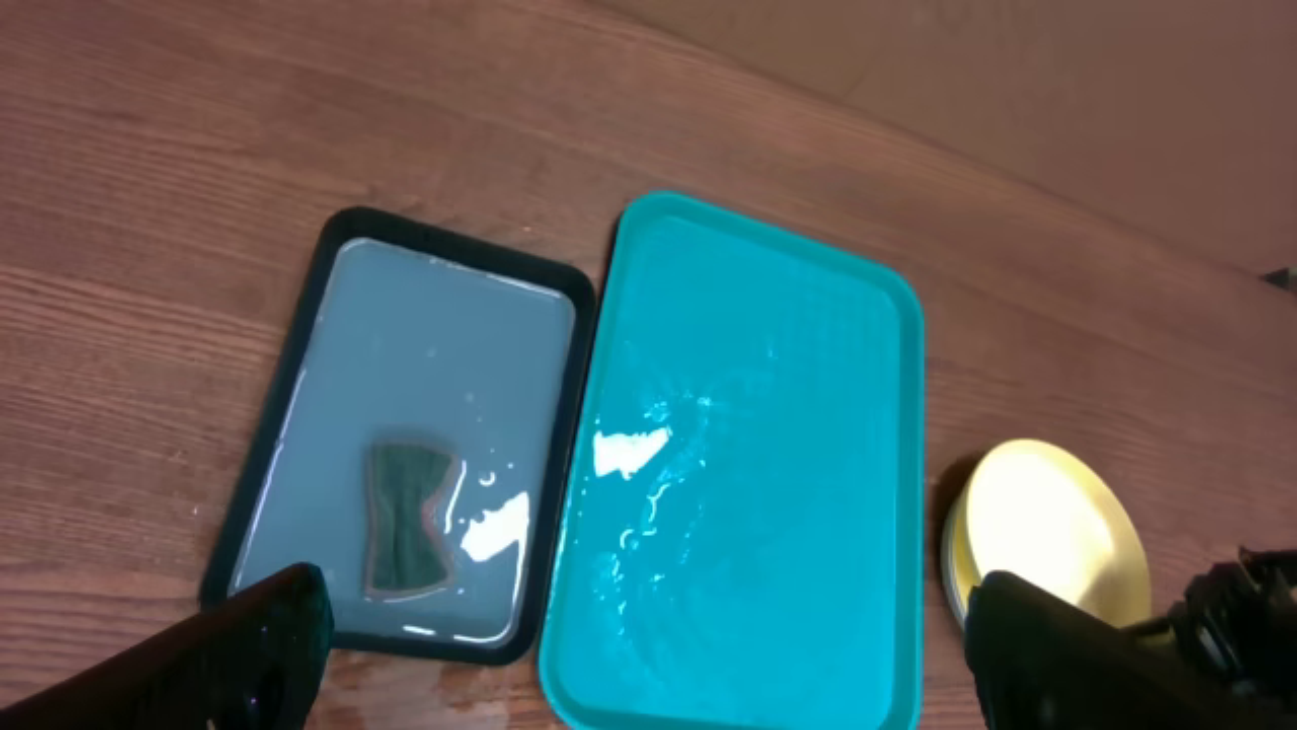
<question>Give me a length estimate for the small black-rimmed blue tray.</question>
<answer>276mm</answer>
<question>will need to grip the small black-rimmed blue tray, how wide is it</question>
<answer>196mm</answer>
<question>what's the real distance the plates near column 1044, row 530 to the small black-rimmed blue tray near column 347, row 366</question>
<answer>606mm</answer>
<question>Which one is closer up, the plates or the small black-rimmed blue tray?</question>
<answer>the small black-rimmed blue tray</answer>
